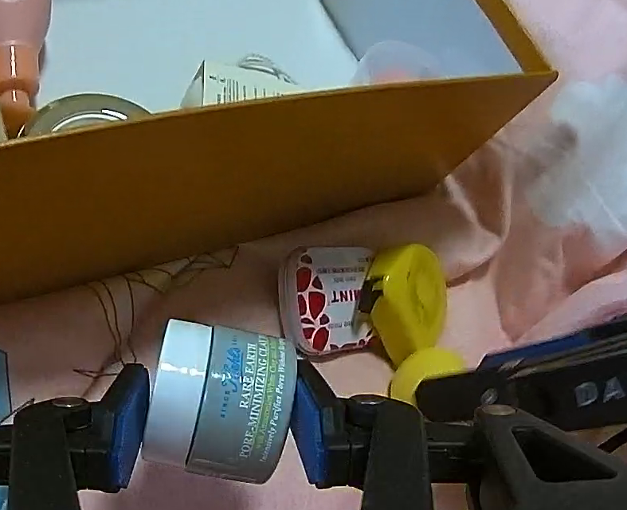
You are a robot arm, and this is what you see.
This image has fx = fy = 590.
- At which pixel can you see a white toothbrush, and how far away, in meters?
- I can't see the white toothbrush here.
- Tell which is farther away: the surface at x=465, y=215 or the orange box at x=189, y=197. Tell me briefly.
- The surface at x=465, y=215.
